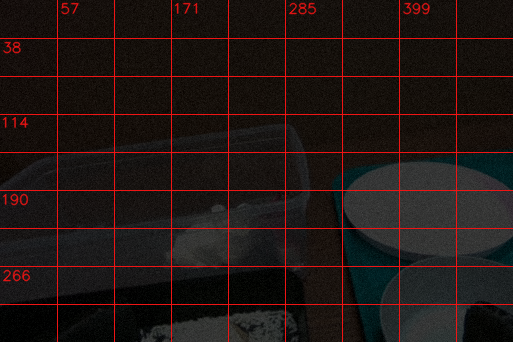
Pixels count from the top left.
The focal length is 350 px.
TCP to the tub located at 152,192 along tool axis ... 32.6 centimetres
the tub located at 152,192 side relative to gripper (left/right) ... left
